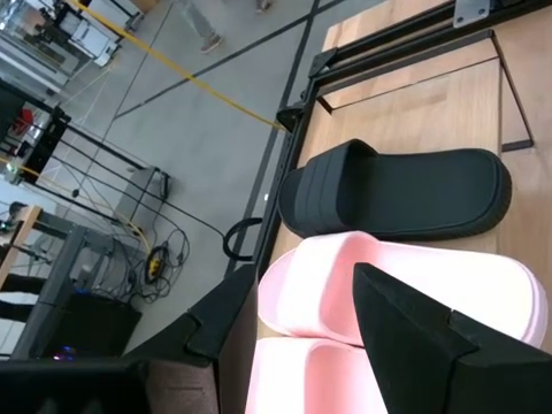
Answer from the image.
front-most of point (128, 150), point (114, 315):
point (114, 315)
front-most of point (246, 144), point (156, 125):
point (246, 144)
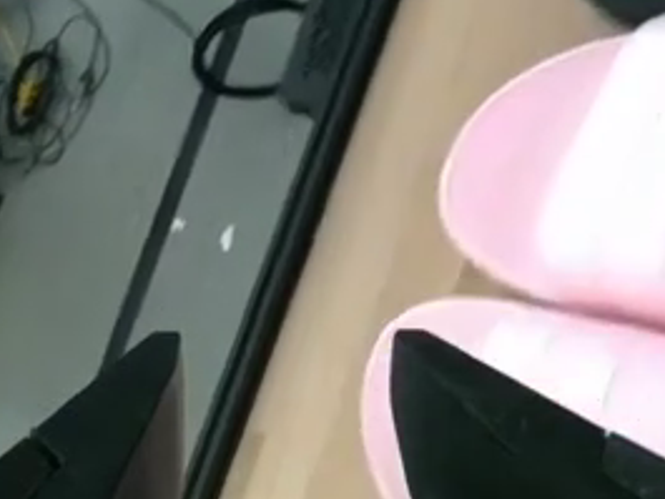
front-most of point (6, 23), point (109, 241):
point (109, 241)
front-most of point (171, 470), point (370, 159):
point (171, 470)
